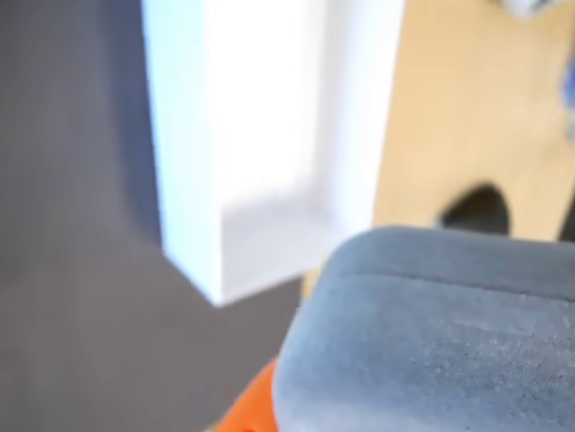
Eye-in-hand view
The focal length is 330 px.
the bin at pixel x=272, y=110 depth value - 28.9cm.
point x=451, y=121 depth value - 39.9cm.
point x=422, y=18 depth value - 32.8cm.
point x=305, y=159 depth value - 31.9cm.
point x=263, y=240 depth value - 29.1cm.
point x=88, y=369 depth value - 29.0cm.
